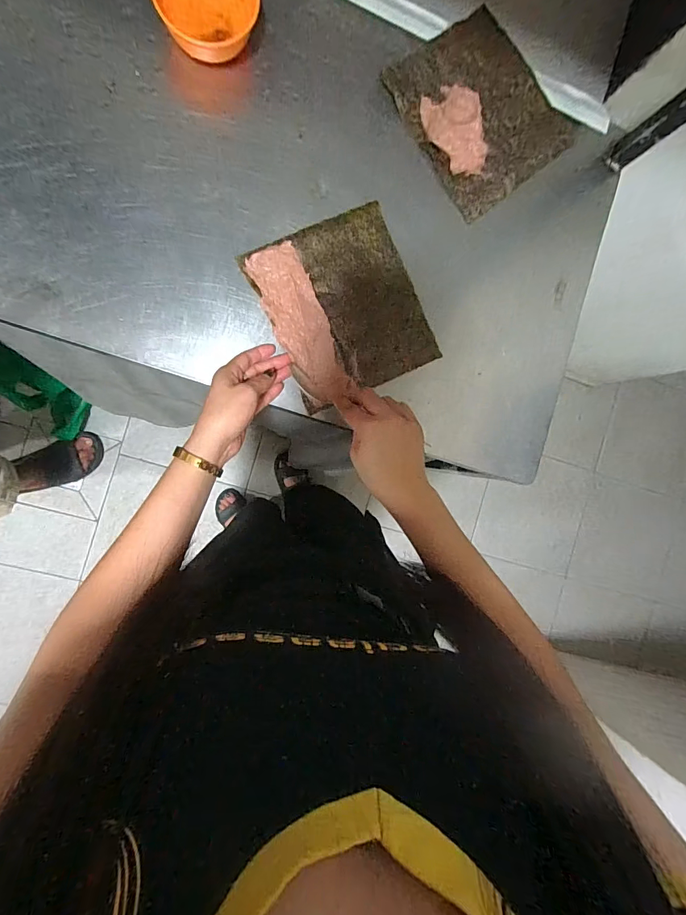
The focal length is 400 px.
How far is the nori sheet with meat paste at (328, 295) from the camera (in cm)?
47.8
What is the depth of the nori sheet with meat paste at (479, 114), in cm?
49.1
